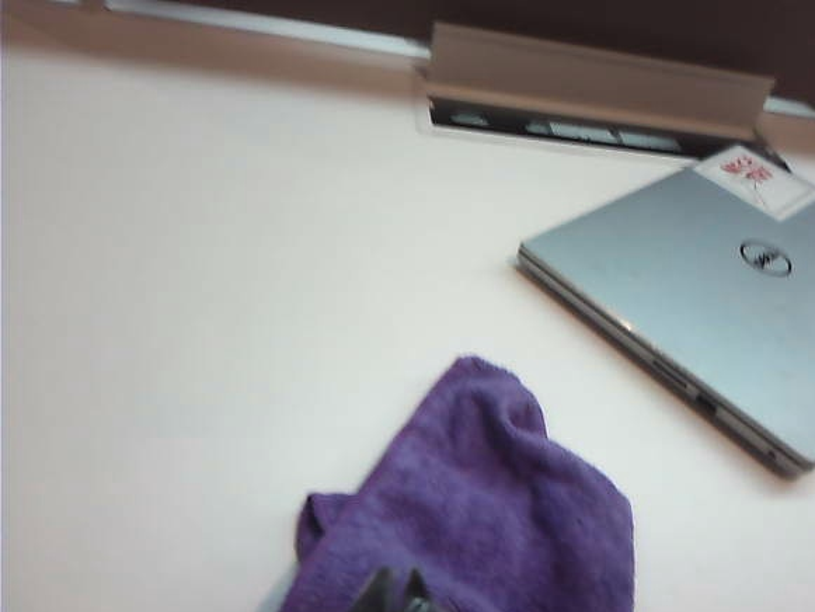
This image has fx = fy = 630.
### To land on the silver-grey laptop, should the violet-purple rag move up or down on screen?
Up.

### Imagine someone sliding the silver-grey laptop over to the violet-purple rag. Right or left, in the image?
Left.

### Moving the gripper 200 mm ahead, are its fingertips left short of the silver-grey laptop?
Yes.

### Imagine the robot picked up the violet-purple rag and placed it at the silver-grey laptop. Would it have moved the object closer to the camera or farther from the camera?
Farther.

